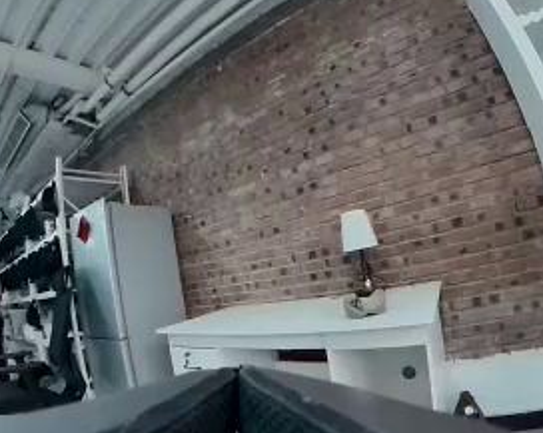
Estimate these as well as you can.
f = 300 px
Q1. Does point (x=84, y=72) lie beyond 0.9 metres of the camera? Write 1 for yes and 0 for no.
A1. 1

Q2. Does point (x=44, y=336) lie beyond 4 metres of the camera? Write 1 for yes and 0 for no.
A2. 0

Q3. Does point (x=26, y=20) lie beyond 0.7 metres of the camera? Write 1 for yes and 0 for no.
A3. 1

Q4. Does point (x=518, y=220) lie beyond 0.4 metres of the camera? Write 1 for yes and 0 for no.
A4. 1

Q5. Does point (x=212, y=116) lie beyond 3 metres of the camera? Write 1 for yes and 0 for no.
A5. 0

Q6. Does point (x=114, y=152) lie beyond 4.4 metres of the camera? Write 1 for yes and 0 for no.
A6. 0

